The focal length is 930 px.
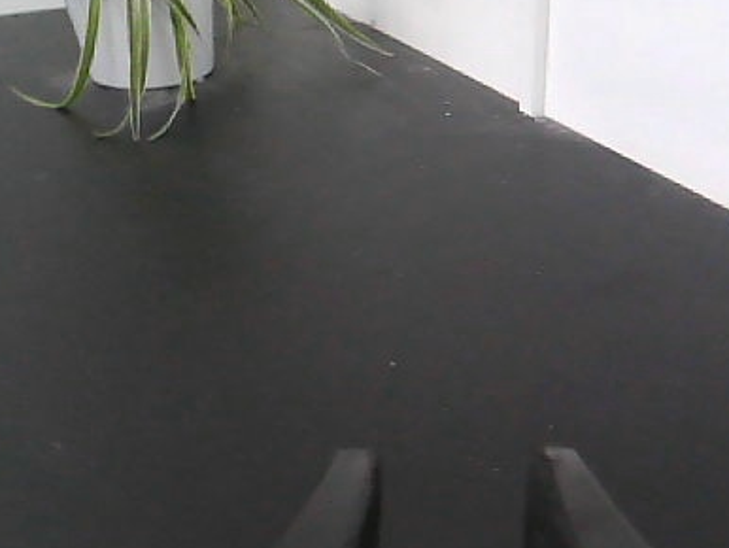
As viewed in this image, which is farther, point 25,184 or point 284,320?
point 25,184

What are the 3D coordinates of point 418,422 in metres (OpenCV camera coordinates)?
(0.031, 0.085, 0.536)

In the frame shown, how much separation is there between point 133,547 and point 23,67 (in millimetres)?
842

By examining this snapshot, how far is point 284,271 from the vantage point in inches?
27.42

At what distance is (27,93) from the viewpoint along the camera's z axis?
1067mm

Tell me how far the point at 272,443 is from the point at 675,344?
266 mm

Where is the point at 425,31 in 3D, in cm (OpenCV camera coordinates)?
(7.6, -29.8, 115.6)

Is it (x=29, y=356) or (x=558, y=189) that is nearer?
(x=29, y=356)

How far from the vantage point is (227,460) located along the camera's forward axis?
0.515 metres

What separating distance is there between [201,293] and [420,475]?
9.69 inches

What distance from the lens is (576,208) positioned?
0.773 m

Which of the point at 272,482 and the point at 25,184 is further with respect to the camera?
the point at 25,184

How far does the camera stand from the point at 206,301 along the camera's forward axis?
2.174 feet

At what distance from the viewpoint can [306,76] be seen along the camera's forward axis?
1096mm

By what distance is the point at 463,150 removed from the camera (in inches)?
35.01

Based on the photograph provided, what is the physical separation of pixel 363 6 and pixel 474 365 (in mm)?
833

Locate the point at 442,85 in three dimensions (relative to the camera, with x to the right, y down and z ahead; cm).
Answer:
(8.8, -21.1, 105.3)

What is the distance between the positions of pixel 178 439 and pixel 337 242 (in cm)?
24.8

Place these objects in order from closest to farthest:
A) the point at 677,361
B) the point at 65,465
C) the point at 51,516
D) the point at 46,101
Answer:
the point at 51,516, the point at 65,465, the point at 677,361, the point at 46,101

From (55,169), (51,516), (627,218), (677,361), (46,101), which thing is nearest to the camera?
(51,516)

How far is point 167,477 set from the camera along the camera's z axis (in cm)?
50.5

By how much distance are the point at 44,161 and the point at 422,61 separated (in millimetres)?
458

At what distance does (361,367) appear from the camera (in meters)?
0.585
